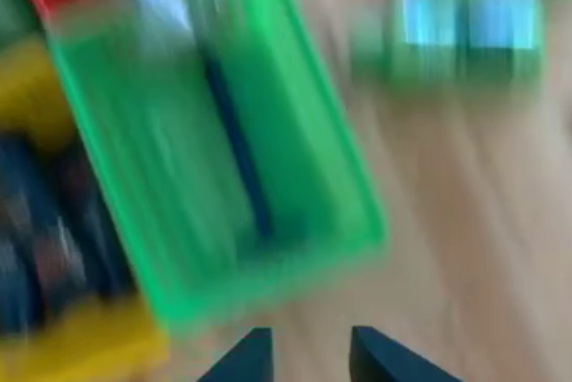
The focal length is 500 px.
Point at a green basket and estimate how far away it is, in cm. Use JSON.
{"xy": [211, 272], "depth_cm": 28.0}
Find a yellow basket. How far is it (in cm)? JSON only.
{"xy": [2, 376], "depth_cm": 26.0}
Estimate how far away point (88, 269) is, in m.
0.255
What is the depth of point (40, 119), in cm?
27.1
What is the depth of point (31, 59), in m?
0.235
